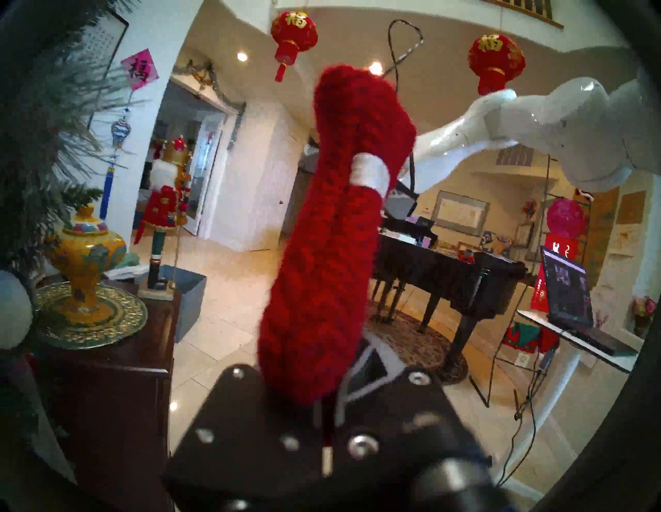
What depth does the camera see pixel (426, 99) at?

2.9 m

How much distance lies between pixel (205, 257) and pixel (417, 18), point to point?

3.3 m

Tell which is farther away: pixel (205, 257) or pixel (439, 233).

pixel (439, 233)

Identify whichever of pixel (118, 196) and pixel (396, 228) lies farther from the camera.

pixel (396, 228)

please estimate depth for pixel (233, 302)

2.1 m

